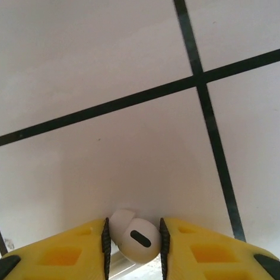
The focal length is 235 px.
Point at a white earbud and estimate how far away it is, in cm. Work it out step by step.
Pixel: (141, 240)
Endpoints: (113, 214), (156, 257)
Apparent size = sqrt((156 - 113)^2 + (257 - 214)^2) = 61 px
Actual size ≈ 2.2 cm
Depth = focal length * actual size / apparent size = 235 * 2.2 / 61 = 8.5 cm
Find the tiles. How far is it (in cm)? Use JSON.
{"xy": [118, 136], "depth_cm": 9.0}
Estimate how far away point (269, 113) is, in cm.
8.3
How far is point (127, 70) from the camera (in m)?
0.086
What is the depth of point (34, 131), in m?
0.094
